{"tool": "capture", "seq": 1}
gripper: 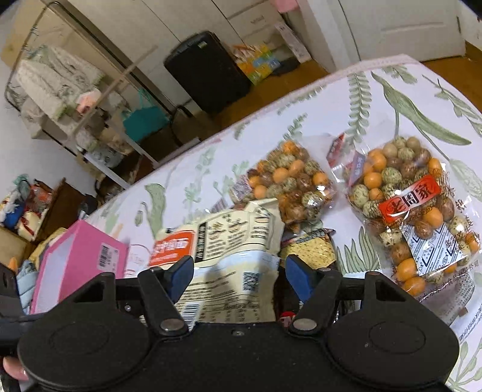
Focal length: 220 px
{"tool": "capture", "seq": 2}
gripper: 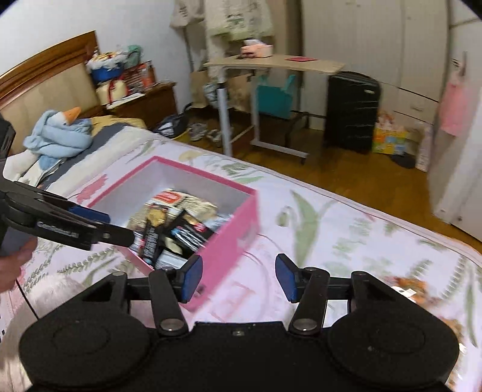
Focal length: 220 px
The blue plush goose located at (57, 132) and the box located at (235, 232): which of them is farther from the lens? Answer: The blue plush goose is further.
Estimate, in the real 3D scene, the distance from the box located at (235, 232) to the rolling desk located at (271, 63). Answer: It's about 80 cm.
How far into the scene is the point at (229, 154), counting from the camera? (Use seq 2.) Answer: Somewhere near 123 cm.
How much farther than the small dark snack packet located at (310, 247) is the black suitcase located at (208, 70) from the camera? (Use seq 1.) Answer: 101 cm, approximately.
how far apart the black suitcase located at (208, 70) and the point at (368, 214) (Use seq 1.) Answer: Close to 138 cm.
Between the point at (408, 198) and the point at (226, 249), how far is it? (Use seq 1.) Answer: My estimate is 15 cm.
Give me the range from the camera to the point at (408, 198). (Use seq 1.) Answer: Close to 14 cm.
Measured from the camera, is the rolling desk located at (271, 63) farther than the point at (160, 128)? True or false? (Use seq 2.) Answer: false
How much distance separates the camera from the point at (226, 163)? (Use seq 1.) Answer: Approximately 34 cm.
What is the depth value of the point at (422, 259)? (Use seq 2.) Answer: About 34 cm.
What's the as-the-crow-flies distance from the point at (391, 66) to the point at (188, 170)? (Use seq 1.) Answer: 41 cm
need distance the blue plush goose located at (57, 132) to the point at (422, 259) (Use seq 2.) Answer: Just about 135 cm.
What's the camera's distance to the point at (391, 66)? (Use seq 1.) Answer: I'd estimate 25 cm.
